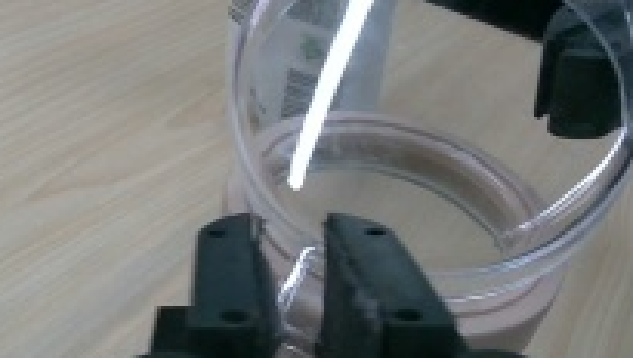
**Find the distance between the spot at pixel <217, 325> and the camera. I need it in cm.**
7.5 cm

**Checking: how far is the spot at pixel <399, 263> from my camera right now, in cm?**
9.2 cm

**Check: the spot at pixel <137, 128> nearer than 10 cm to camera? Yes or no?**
no

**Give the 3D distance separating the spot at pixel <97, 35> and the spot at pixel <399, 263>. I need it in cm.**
35.4 cm

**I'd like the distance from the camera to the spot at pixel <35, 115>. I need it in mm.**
316 mm

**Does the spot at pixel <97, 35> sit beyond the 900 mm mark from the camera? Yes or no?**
no

